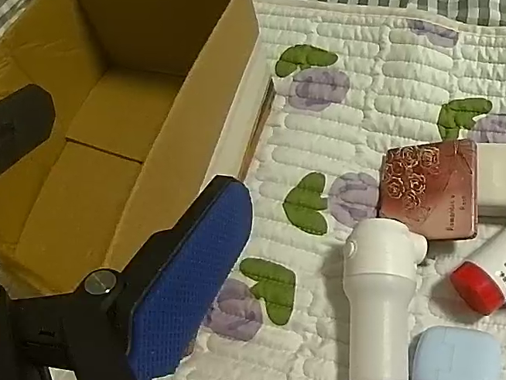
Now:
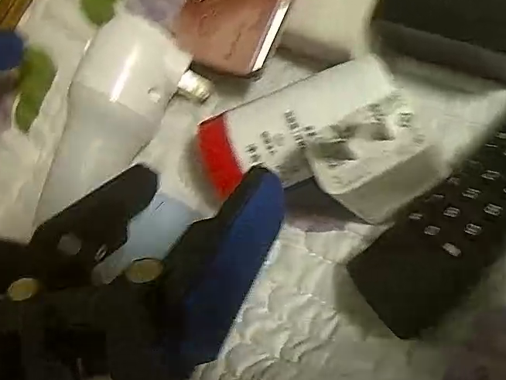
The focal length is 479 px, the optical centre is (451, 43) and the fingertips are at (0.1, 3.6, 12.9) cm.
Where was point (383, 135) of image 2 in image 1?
out of view
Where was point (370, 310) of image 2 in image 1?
out of view
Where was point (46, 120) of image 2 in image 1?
[302, 311]
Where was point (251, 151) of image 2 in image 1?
[502, 276]
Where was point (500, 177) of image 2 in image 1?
out of view
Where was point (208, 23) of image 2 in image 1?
[416, 212]
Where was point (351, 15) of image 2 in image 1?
out of view
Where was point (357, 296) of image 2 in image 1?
out of view
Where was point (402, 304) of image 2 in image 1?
out of view
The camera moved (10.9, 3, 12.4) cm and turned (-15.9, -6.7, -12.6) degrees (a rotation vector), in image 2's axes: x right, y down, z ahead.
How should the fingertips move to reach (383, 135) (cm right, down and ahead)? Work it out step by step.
In image 1: out of view, so can't triangulate
Depth ≈ 14.3 cm
Right of the camera = (x - centre x) × depth / focal length = (383 - 451) × 14.3 / 479 = -2.0 cm
Down from the camera = (y - centre y) × depth / focal length = (135 - 43) × 14.3 / 479 = 2.7 cm
From the fingertips = (right, down, depth) - fingertips = (-2.0, 2.7, 14.3) - (0.1, 3.6, 12.9) = (-2.1, -0.9, 1.4) cm
If I closed now, would that point be between the fingertips? no
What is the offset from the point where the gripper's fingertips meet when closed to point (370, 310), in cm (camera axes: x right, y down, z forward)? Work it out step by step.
In image 1: out of view, so can't triangulate
Depth ≈ 14.6 cm
Right of the camera ≈ -2.8 cm
Down from the camera ≈ 9.3 cm
From the fingertips = (right, down, depth) - fingertips = (-2.8, 9.3, 14.6) - (0.1, 3.6, 12.9) = (-2.9, 5.7, 1.7) cm
If I closed now, would that point be between the fingertips? no
